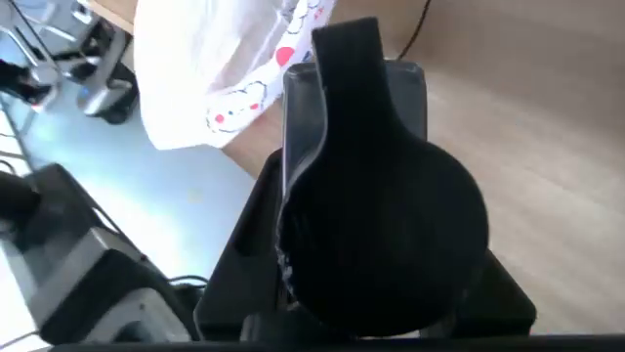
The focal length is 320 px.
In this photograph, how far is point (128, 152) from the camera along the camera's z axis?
1.956 m

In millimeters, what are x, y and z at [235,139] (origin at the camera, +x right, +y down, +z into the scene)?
(-130, -59, 538)

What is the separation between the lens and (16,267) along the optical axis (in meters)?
0.475

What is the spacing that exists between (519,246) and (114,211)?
2088mm

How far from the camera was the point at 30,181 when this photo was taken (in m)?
0.520

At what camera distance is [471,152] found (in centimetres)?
37.2

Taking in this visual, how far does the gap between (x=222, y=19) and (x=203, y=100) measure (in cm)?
13.7

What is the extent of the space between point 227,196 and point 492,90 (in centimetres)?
136.0

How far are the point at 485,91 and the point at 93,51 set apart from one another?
6.811 feet

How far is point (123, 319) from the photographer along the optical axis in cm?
42.0

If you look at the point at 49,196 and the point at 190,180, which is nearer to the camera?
the point at 49,196

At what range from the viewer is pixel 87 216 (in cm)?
47.5

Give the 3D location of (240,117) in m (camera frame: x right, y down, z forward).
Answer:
(-0.099, -0.078, 0.437)

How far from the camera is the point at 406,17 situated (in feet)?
1.453

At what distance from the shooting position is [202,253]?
1549 mm

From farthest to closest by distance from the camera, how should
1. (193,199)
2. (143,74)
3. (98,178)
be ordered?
(98,178), (193,199), (143,74)

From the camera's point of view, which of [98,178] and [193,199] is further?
[98,178]
